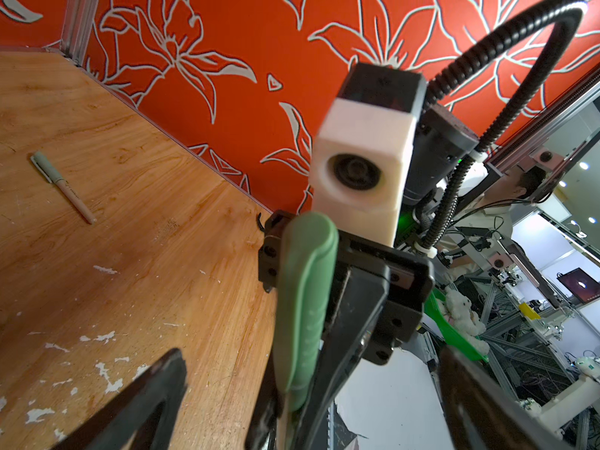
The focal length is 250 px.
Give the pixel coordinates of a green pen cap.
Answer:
[304,304]

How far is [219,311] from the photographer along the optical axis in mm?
433

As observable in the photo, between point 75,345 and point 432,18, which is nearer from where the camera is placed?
point 75,345

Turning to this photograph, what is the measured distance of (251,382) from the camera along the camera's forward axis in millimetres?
393

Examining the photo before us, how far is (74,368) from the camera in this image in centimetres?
28.2

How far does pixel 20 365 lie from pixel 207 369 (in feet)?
0.623

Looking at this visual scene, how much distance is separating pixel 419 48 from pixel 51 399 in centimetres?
80.5

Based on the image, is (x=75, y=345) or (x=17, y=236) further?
(x=17, y=236)

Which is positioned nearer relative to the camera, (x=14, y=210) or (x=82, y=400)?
(x=82, y=400)

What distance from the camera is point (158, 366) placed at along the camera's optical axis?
85mm

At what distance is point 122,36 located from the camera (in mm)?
624

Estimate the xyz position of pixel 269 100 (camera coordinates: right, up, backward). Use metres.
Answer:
(-0.080, 0.307, -0.657)

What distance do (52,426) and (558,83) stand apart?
3.322ft

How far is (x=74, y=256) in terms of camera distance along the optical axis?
34.8cm

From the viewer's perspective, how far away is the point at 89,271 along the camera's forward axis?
1.141 ft

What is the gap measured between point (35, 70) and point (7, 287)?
464 millimetres

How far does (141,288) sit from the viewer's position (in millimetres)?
376

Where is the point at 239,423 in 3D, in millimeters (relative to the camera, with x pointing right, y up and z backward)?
(-81, -249, -348)
